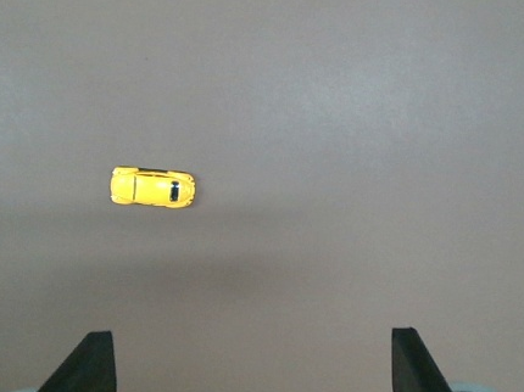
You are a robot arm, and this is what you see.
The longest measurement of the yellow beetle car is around 105 mm.
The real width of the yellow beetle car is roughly 44 mm.
